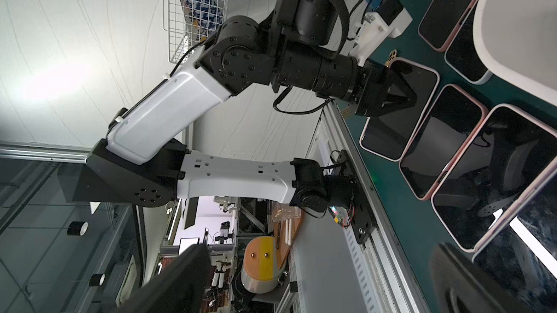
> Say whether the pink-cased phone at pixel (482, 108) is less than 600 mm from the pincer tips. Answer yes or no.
Yes
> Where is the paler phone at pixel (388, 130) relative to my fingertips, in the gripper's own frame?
136 mm right, 116 mm down, 326 mm forward
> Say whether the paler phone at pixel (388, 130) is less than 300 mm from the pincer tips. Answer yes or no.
No
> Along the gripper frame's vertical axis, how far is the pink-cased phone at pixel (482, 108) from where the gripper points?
21 mm down
